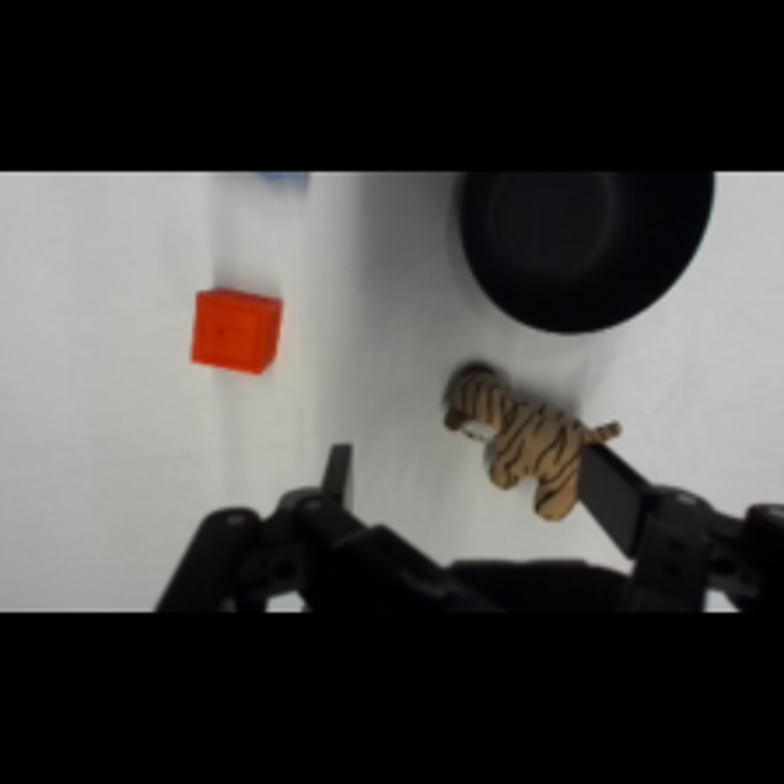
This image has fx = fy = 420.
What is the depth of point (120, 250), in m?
0.357
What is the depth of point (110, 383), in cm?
39.0
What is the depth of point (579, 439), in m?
0.335
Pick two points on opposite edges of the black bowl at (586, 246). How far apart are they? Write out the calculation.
Real size ≈ 16.4 cm
Edge pixels: (467, 252), (694, 252)
Apparent size = 694 - 467 = 227 px
